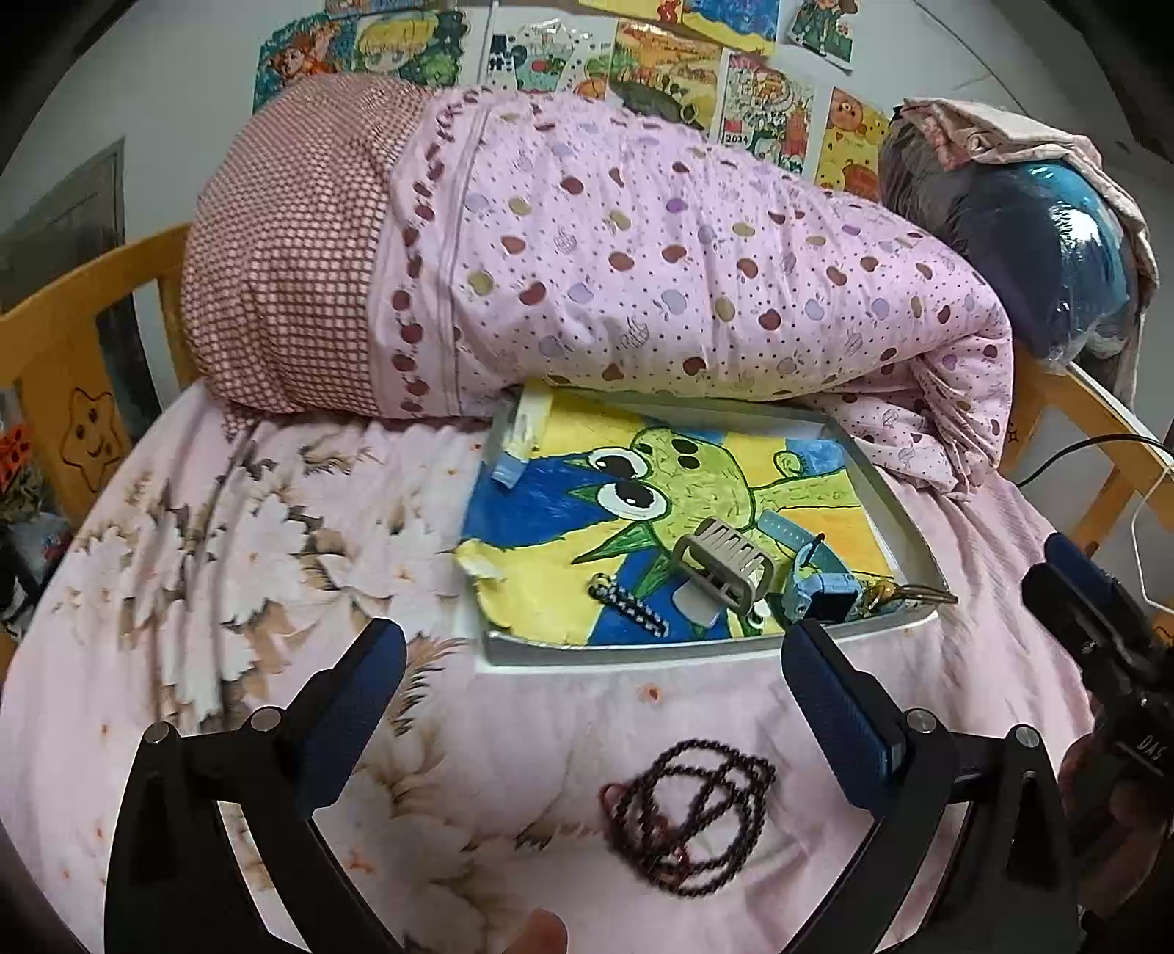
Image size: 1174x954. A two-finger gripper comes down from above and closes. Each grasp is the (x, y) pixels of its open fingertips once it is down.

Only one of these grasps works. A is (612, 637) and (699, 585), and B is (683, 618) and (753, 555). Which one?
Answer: B

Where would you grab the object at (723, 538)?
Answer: [[658, 542], [776, 614]]

